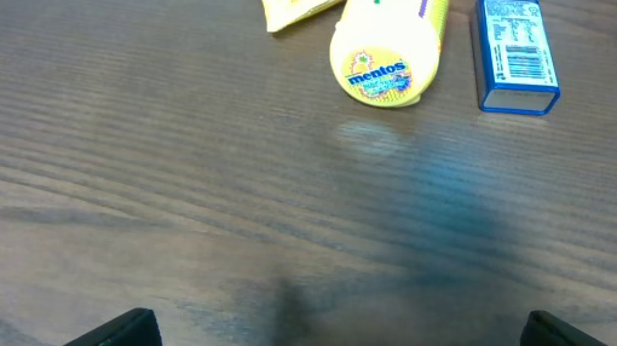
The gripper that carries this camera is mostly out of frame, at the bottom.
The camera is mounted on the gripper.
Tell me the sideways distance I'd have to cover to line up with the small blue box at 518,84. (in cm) Estimate: 9.8 centimeters to the right.
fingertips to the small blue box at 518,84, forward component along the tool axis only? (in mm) 143 millimeters forward.
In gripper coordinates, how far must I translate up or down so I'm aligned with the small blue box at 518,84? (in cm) It's 3.2 centimeters up.
